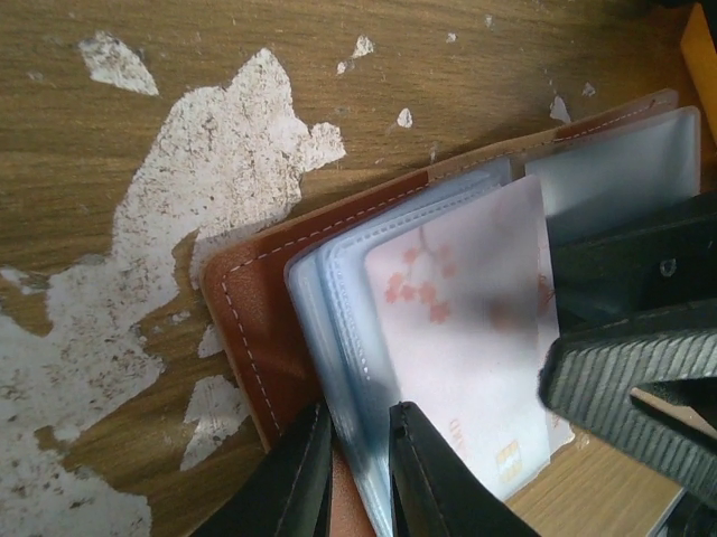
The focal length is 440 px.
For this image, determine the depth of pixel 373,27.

9.1 centimeters

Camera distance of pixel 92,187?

6.6 centimeters

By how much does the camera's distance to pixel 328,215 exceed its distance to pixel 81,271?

2.3 centimeters

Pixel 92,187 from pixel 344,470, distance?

7.8 centimeters

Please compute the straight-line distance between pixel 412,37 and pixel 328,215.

4.6 centimeters

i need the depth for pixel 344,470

10.2 centimeters

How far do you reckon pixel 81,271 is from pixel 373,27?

7.3 centimeters

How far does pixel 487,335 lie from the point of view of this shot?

10.9 centimeters

